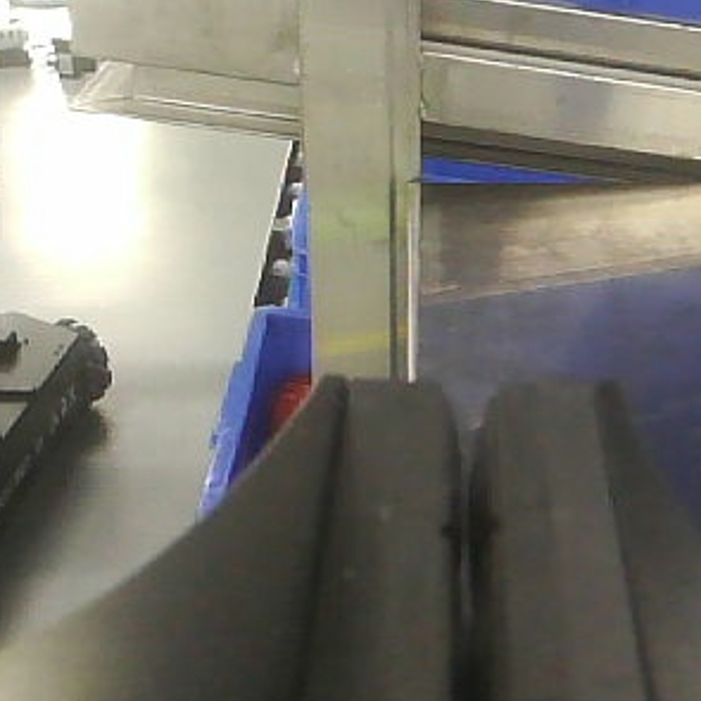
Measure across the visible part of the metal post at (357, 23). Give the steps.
True span: about 6.1 cm
Edge pixels: (300, 24), (416, 23)
Span in the image = sqrt((416 - 300)^2 + (24 - 23)^2) = 116 px
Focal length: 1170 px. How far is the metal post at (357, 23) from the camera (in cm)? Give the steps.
Distance = focal length * true span / span in the image = 1170 * 6.1 / 116 = 61.5 cm
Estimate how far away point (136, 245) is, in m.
2.56
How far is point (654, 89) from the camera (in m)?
0.66
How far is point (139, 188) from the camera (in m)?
2.92
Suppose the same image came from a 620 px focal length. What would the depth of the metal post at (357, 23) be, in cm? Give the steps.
Distance = focal length * true span / span in the image = 620 * 6.1 / 116 = 32.6 cm
